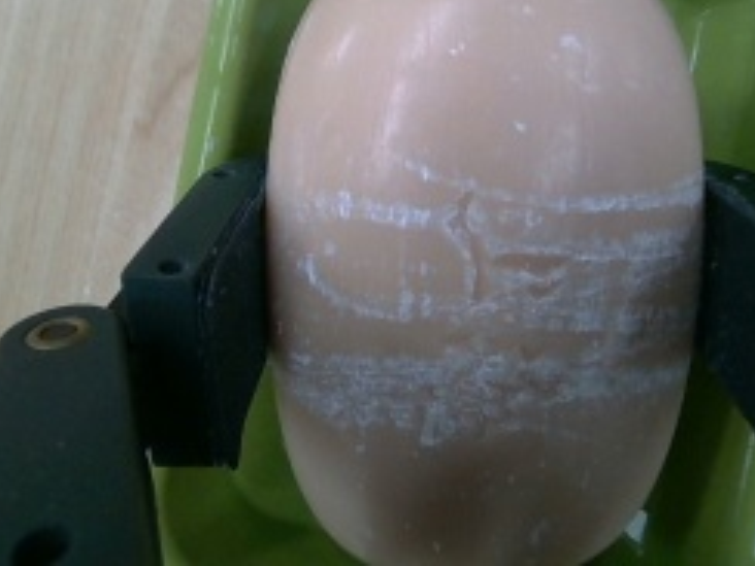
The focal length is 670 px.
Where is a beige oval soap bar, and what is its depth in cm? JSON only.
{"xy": [487, 184], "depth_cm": 6.7}
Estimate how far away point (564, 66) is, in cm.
6.8
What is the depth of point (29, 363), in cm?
6.1
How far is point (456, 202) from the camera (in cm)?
6.7
